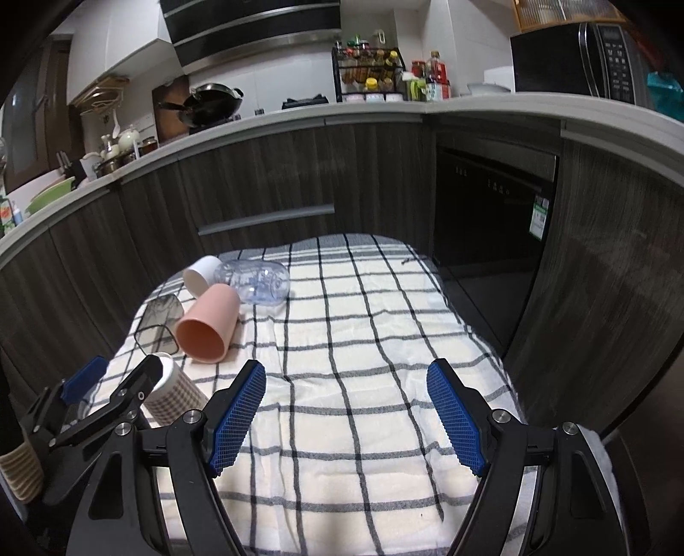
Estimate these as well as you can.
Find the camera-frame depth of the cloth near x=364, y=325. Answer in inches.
Around 14 inches.
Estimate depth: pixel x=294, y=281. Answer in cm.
46 centimeters from the camera.
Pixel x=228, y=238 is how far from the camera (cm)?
It's 102 centimeters away.
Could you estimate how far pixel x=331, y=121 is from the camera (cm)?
Somewhere near 80 centimeters.
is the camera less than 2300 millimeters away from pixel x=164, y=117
Yes.
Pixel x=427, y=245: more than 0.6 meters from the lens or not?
Yes.
